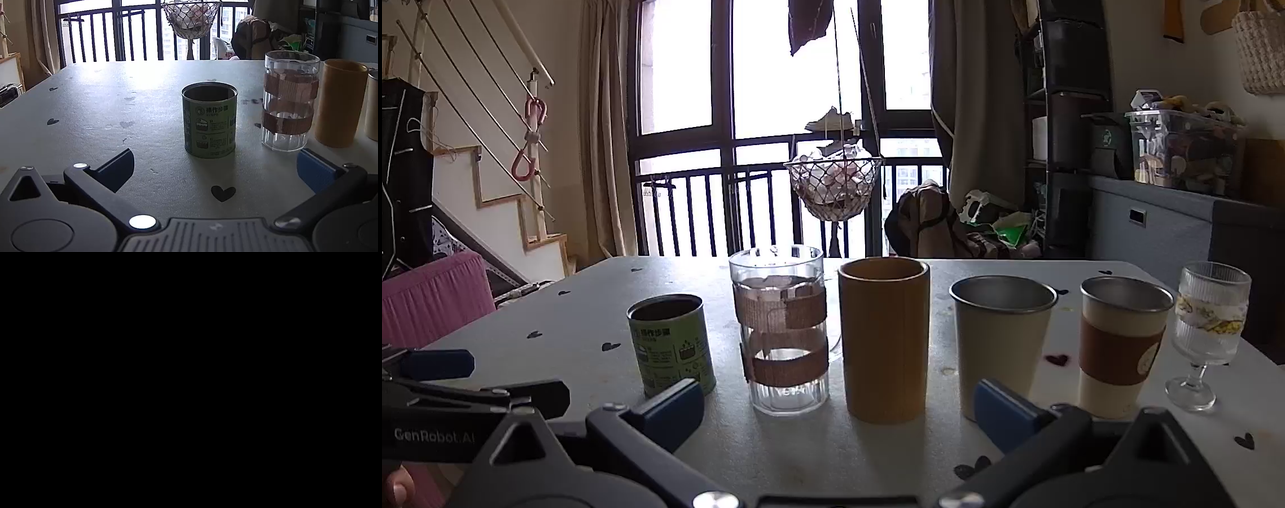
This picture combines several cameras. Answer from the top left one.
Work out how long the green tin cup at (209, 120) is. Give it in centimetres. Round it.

My estimate is 11 cm.

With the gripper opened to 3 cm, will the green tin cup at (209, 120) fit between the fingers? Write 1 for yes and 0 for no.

0

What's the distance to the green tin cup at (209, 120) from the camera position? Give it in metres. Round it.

Approximately 0.30 m.

